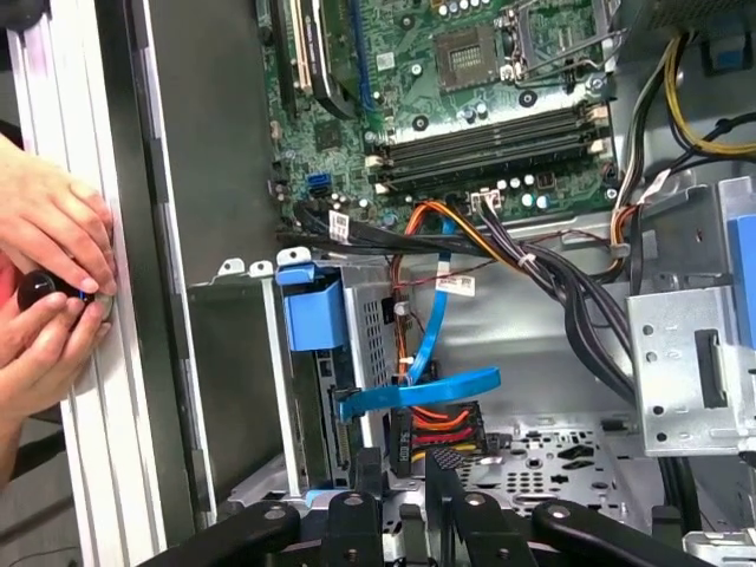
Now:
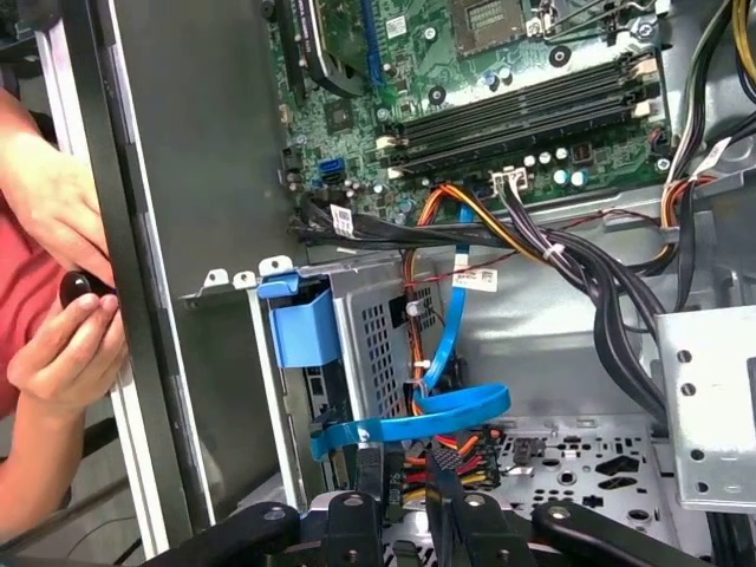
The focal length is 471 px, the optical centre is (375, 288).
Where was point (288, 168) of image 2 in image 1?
[277, 180]
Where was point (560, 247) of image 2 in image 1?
[532, 256]
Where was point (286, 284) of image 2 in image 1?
[305, 271]
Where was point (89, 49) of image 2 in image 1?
[122, 49]
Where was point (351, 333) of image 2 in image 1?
[357, 321]
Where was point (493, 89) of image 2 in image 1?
[470, 121]
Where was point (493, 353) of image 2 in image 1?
[462, 358]
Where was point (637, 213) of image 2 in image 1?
[590, 234]
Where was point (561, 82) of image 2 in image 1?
[529, 120]
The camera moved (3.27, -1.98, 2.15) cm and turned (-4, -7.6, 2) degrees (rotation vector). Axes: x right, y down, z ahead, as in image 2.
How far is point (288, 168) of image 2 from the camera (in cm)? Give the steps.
Same point in image 1: (277, 180)
Lens distortion: small
Corrected for the turn = (277, 180) rotated by (4, 7.6, -2) degrees = (335, 150)
Shift in x = 335 - 288 = 47 px
Pixels from centre = 335 - 375 = -40 px
Depth = (focal length · move right - pixels from centre · move ahead) / shift = (471 · 3.27 - (-40) · 2.15) / 47 = (1540.17 - (-86)) / 47 = 1626.17 / 47 = 34.6 cm
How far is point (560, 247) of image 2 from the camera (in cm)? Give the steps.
Same point in image 1: (532, 256)
Lens distortion: small
Corrected for the turn = (532, 256) rotated by (4, 7.6, -2) degrees = (605, 213)
Shift in x = 605 - 560 = 45 px
Pixels from centre = 605 - 375 = 230 px
Depth = (focal length · move right - pixels from centre · move ahead) / shift = (471 · 3.27 - 230 · 2.15) / 45 = (1540.17 - 494.5) / 45 = 1045.67 / 45 = 23.2 cm
